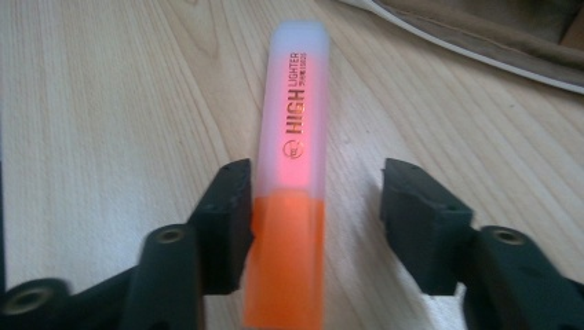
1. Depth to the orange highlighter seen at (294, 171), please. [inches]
3.4 inches
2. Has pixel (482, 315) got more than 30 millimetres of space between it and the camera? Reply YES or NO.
YES
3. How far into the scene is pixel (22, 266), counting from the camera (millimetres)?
109 millimetres
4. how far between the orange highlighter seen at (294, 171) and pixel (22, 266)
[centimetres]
10.7 centimetres
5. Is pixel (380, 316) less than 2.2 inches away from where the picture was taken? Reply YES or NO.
NO
